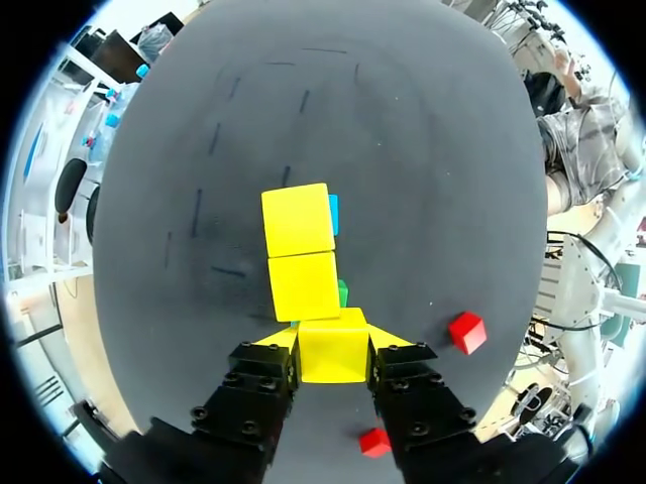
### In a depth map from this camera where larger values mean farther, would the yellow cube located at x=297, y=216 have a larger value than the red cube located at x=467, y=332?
no

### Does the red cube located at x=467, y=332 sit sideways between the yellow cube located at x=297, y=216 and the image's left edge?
no

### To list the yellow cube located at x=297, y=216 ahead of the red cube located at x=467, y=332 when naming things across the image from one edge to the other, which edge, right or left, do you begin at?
left

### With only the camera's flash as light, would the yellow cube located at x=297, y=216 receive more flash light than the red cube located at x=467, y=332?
yes

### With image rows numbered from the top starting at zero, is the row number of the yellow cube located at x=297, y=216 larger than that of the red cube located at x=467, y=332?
no

